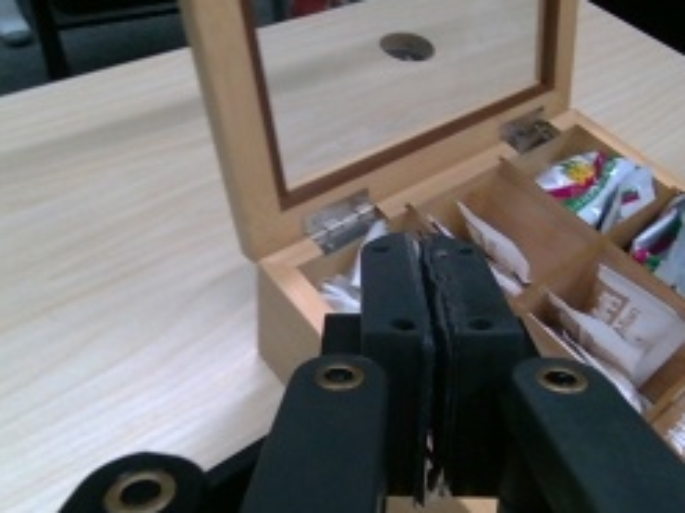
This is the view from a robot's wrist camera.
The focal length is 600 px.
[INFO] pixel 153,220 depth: 377 millimeters
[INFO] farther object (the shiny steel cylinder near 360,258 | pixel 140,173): shiny steel cylinder not found
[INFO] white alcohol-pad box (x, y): not in frame
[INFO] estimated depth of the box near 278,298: 265 millimeters
